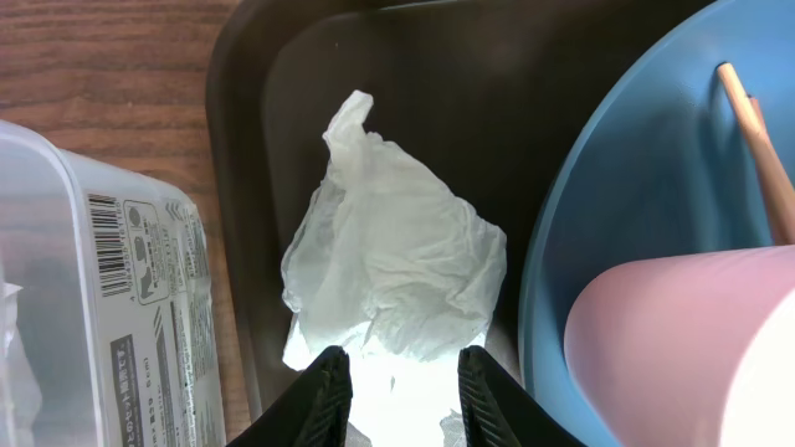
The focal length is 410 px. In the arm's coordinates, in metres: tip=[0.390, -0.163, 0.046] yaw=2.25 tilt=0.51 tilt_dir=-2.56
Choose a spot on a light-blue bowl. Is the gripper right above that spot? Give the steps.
Light-blue bowl: at (655, 196)
Spot straight below the gripper: (392, 340)
Error right in the picture ≈ 0.097 m
Error up in the picture ≈ 0.047 m
Picture right, in the arm's axes = (cos(yaw), sin(yaw)) = (cos(2.25), sin(2.25)) = (-0.628, 0.778)
Picture up, in the arm's axes = (-sin(yaw), cos(yaw)) = (-0.778, -0.628)
Move = error right × picture right + error up × picture up = 0.097 × (-0.628, 0.778) + 0.047 × (-0.778, -0.628) = (-0.097, 0.046) m
Target = tip + move = (0.390, -0.163) + (-0.097, 0.046) = (0.293, -0.117) m
Length of the move = √((-0.097)² + 0.046²) = 0.107 m
Lined up (within 0.02 m)? 0.107 ≥ 0.02, so no
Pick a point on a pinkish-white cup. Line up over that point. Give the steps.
Pinkish-white cup: at (680, 342)
Spot straight below the gripper: (392, 340)
Error right in the picture ≈ 0.057 m
Error up in the picture ≈ 0.010 m
Picture right, in the arm's axes = (cos(yaw), sin(yaw)) = (cos(2.25), sin(2.25)) = (-0.628, 0.778)
Picture up, in the arm's axes = (-sin(yaw), cos(yaw)) = (-0.778, -0.628)
Move = error right × picture right + error up × picture up = 0.057 × (-0.628, 0.778) + 0.010 × (-0.778, -0.628) = (-0.044, 0.038) m
Target = tip + move = (0.390, -0.163) + (-0.044, 0.038) = (0.346, -0.125) m
Length of the move = √((-0.044)² + 0.038²) = 0.058 m
Lined up to begin with (within 0.02 m)? 0.058 ≥ 0.02, so no
